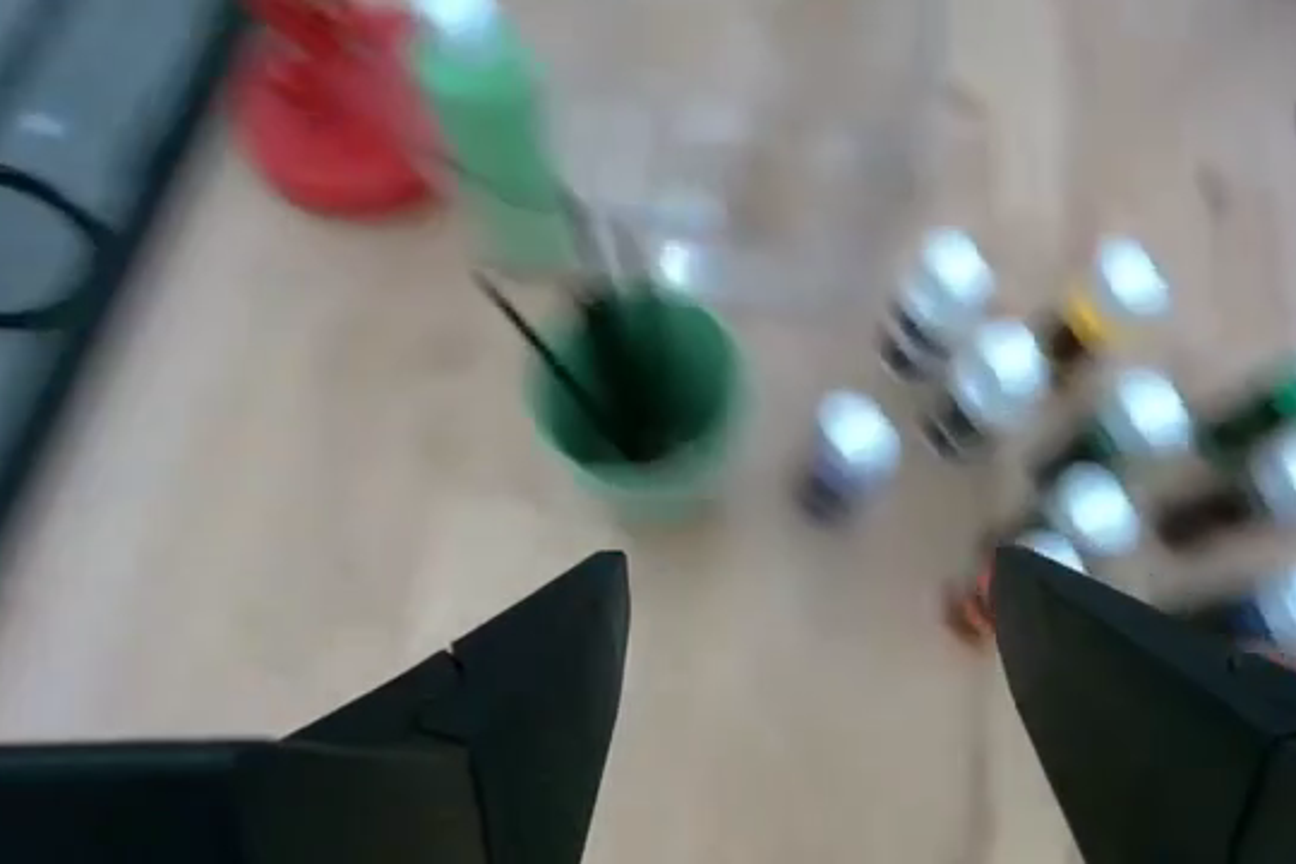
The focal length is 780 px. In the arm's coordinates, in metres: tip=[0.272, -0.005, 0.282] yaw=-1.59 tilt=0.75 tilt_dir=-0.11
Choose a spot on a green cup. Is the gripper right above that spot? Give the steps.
Green cup: pixel (639, 402)
Where the gripper would land: (705, 712)
Error right in the picture ≈ -0.036 m
Error up in the picture ≈ 0.129 m
Picture right, in the arm's axes = (cos(yaw), sin(yaw)) = (cos(-1.59), sin(-1.59)) = (-0.019, -1.000)
Picture up, in the arm's axes = (-sin(yaw), cos(yaw)) = (1.000, -0.019)
Move = error right × picture right + error up × picture up = -0.036 × (-0.019, -1.000) + 0.129 × (1.000, -0.019) = (0.130, 0.034) m
Goal = tip + move = (0.272, -0.005) + (0.130, 0.034) = (0.402, 0.029) m
Length of the move = √(0.130² + 0.034²) = 0.134 m
Lined up (within 0.02 m)? 0.134 ≥ 0.02, so no
